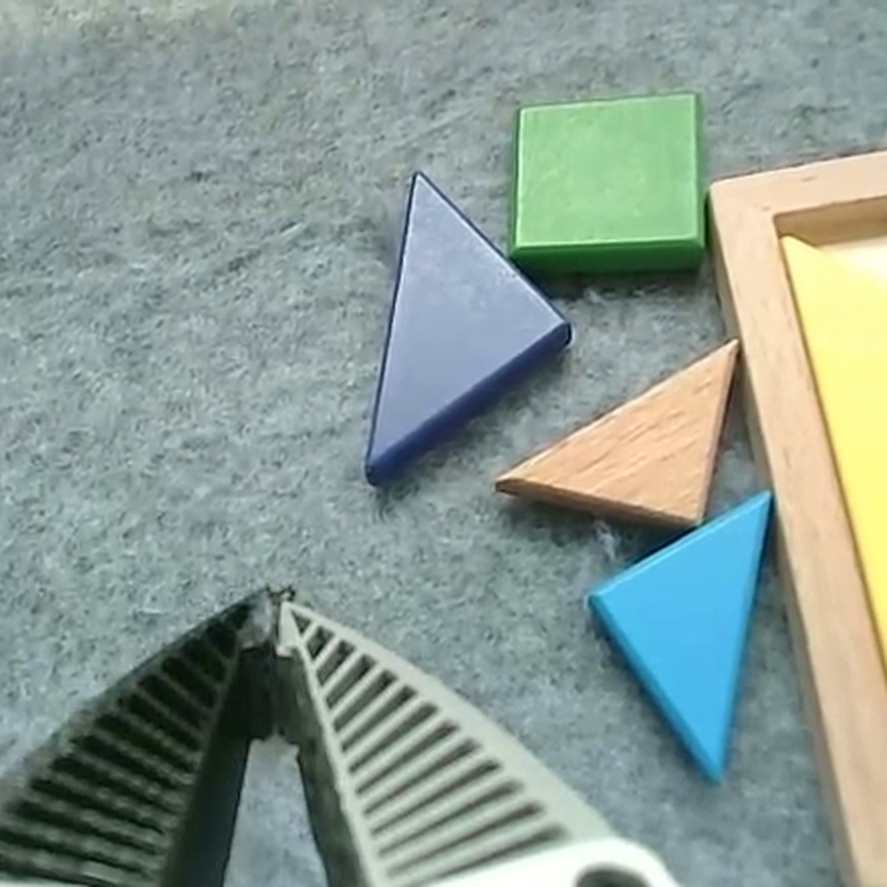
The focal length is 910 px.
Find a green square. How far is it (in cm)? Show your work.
Position in the image: (609, 184)
Endpoints: (514, 188), (702, 181)
Size in the image = √((702 - 514)² + (188 - 181)²) = 188 px
Real size ≈ 3.3 cm
Depth = focal length × real size / size in the image = 910 × 3.3 / 188 = 16.0 cm
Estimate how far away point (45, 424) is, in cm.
19.6
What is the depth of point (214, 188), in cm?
20.4
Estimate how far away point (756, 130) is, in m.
0.177
